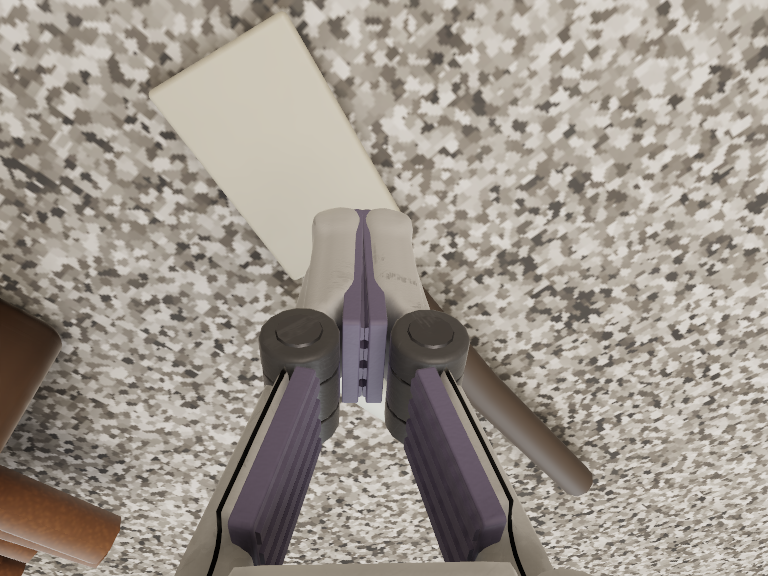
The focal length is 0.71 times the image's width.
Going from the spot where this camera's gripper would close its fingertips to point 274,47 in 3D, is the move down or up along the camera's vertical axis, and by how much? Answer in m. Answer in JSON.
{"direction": "up", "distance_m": 0.074}

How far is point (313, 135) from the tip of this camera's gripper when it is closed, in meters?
0.079

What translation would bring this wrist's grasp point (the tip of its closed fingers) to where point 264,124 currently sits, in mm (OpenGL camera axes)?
(-36, 54, -54)

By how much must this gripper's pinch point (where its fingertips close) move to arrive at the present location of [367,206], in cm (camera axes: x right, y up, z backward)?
(-0.1, 2.9, -7.5)

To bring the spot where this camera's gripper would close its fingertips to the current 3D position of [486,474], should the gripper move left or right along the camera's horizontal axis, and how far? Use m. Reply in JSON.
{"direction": "right", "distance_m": 0.020}

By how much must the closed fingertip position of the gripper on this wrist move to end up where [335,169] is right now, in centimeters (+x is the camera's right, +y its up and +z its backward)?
(-1.2, 4.1, -6.6)

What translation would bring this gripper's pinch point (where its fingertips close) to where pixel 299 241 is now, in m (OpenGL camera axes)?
(-0.028, 0.016, -0.084)

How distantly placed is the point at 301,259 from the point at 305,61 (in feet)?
0.257

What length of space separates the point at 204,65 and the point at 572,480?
0.915ft

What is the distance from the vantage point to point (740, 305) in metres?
0.260

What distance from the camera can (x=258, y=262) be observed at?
0.232 m

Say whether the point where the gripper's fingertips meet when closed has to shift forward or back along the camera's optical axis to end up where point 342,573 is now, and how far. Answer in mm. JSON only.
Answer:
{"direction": "back", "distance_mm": 77}

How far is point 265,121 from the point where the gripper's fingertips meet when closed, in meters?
0.085

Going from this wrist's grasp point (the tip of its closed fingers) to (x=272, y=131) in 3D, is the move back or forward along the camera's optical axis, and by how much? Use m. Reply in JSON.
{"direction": "forward", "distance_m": 0.056}

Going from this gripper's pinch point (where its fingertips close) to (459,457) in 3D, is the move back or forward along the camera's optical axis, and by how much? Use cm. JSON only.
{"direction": "back", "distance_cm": 5.4}

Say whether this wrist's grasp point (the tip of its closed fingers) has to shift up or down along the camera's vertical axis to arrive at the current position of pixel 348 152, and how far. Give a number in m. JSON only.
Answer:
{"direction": "up", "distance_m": 0.046}

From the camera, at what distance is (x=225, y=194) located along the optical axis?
0.207m

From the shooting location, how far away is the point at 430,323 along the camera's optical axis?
0.340 ft

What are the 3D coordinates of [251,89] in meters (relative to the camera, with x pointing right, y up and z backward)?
(-0.044, 0.066, -0.183)

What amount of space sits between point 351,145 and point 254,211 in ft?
0.152
